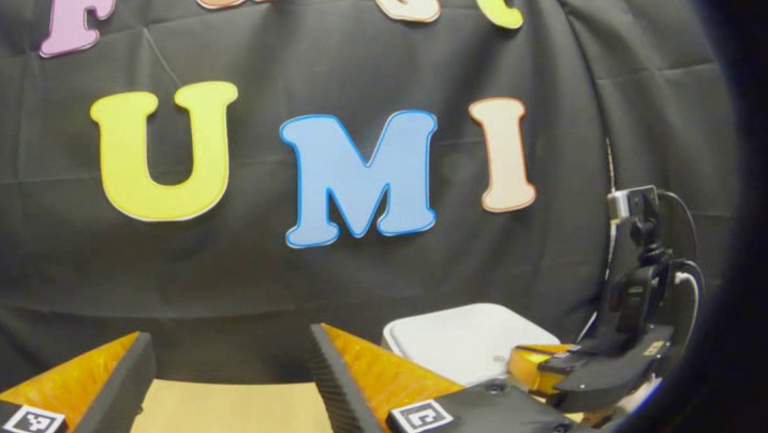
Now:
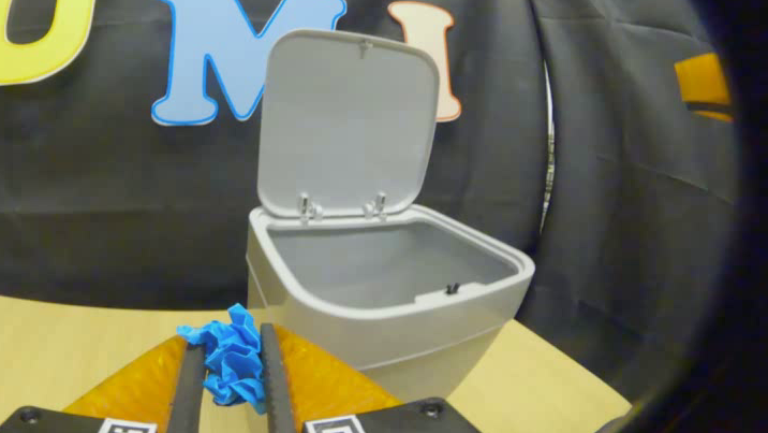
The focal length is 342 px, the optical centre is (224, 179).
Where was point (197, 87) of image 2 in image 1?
[322, 215]
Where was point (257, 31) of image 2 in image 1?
[367, 161]
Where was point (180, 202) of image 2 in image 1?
[311, 304]
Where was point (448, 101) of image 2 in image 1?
[525, 189]
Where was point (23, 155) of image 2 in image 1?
[177, 272]
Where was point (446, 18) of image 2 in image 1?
[518, 108]
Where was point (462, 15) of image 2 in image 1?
[531, 98]
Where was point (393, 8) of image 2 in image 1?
[473, 109]
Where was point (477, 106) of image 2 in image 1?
[549, 185]
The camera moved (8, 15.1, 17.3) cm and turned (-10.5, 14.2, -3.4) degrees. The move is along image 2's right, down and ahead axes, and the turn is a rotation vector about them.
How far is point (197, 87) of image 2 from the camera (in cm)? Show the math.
In image 1: (322, 215)
Lens distortion: too large to triangulate
Depth by eye ≈ 62.8 cm
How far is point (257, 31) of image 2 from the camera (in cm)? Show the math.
In image 1: (367, 161)
Lens distortion: too large to triangulate
Depth by eye ≈ 62.7 cm
